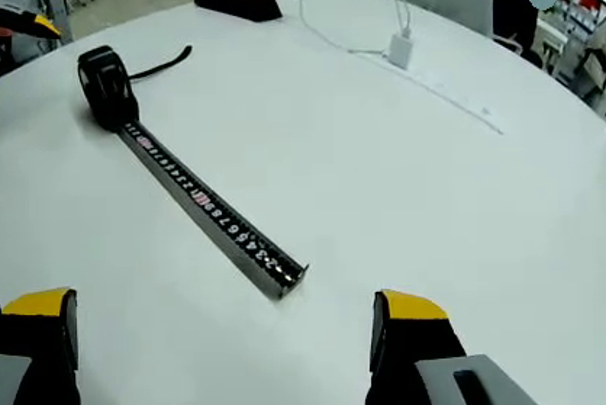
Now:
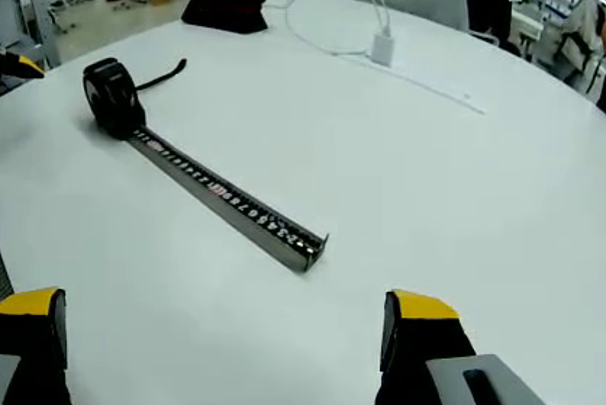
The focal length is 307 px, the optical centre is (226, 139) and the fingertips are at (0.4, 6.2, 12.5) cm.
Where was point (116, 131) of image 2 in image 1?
[107, 123]
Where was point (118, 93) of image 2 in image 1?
[109, 85]
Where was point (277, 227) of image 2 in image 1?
[257, 247]
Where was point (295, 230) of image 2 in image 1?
[274, 253]
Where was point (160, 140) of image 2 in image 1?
[150, 136]
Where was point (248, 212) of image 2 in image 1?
[229, 228]
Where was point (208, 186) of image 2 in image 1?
[191, 194]
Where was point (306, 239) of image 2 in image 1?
[286, 265]
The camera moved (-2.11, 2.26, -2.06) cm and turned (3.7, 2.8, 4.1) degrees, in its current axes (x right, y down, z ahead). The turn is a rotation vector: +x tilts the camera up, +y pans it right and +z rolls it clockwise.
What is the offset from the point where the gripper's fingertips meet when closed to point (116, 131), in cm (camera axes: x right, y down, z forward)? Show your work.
Match in image 1: (107, 123)
Lens distortion: small
With the camera's turn undone = (107, 123) rotated by (-3.7, -2.8, -4.1) degrees = (89, 152)
Shift in x = 89 - 116 = -27 px
Pixels from centre = 89 - 226 = -137 px
Depth = (focal length * move right - pixels from centre * move ahead) / shift = (307 * (-2.11) - (-137) * (-2.06)) / (-27) = (-647.77 - 282.22) / (-27) = -929.99 / (-27) = 34.4 cm
Right of the camera ~ -12.8 cm
Down from the camera ~ -1.0 cm
Offset = (right, down, depth) - fingertips = (-12.8, -1.0, 34.4) - (0.4, 6.2, 12.5) = (-13.2, -7.2, 21.9) cm
Between the fingers? no
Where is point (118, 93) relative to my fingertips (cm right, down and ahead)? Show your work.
Match in image 1: (109, 85)
Lens distortion: small
With the camera's turn undone = (109, 85) rotated by (-3.7, -2.8, -4.1) degrees = (90, 113)
Shift in x = 90 - 118 = -28 px
Pixels from centre = 90 - 226 = -136 px
Depth = (focal length * move right - pixels from centre * move ahead) / shift = (307 * (-2.11) - (-136) * (-2.06)) / (-28) = (-647.77 - 280.16) / (-28) = -927.93 / (-28) = 33.1 cm
Right of the camera ~ -12.3 cm
Down from the camera ~ -5.2 cm
Offset = (right, down, depth) - fingertips = (-12.3, -5.2, 33.1) - (0.4, 6.2, 12.5) = (-12.7, -11.4, 20.6) cm
Between the fingers? no
